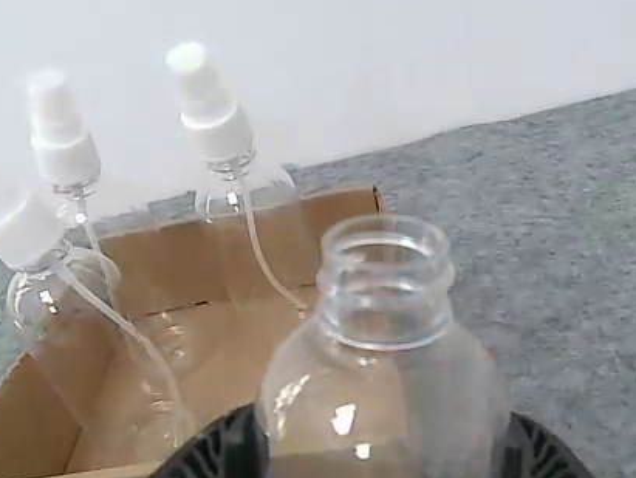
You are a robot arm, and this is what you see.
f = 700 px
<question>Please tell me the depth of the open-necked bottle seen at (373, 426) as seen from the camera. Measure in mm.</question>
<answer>approx. 113 mm</answer>
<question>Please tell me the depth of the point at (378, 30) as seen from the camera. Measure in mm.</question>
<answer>approx. 446 mm</answer>
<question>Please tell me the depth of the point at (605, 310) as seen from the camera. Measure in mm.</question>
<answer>approx. 309 mm</answer>
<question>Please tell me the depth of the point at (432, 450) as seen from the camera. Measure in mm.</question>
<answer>approx. 113 mm</answer>
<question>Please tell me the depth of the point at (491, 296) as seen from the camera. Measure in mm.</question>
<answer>approx. 335 mm</answer>
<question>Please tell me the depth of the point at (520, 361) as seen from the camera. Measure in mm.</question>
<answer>approx. 296 mm</answer>
